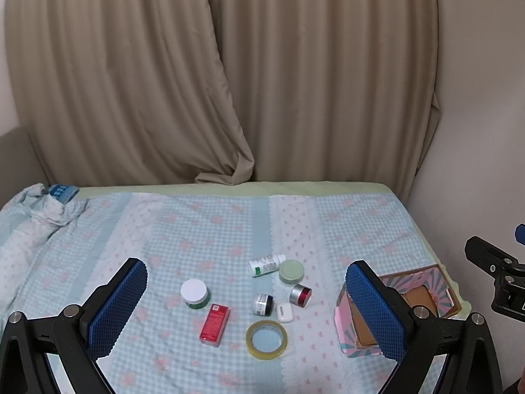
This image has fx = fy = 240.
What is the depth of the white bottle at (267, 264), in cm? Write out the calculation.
Real size ≈ 9.6 cm
Edge pixels: (251, 269), (283, 261)
Apparent size = √((283 − 251)² + (269 − 261)²) = 33 px
Distance = focal length × real size ÷ apparent size = 240 × 9.6 ÷ 33 = 69.8 cm
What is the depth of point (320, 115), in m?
0.919
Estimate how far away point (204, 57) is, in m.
0.749
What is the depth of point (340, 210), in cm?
87.2
